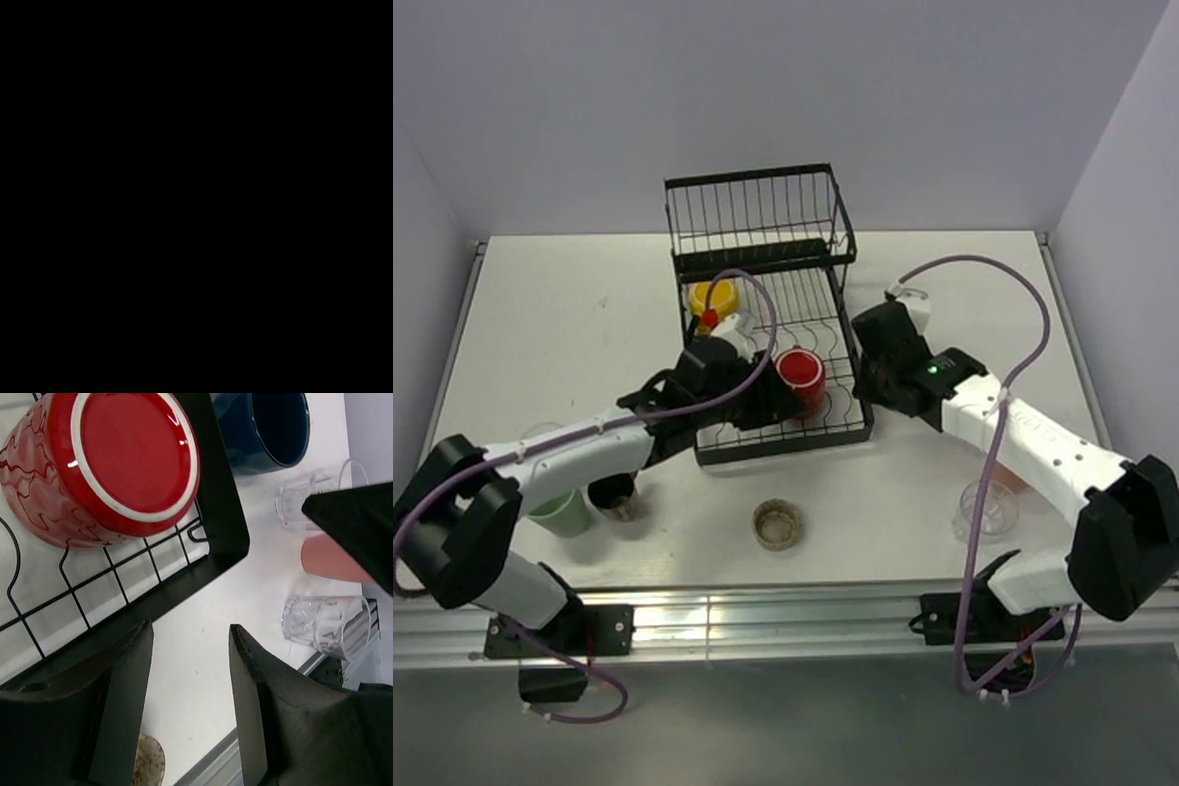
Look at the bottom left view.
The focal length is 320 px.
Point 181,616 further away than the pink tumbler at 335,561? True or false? false
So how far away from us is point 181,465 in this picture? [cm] Point 181,465 lies at roughly 17.1 cm from the camera.
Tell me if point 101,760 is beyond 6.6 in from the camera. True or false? false
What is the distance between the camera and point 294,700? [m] Measured from the camera, point 294,700 is 0.064 m away.
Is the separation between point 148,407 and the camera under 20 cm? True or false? true
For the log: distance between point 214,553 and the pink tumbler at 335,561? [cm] A string stretched from point 214,553 to the pink tumbler at 335,561 would measure 19.8 cm.
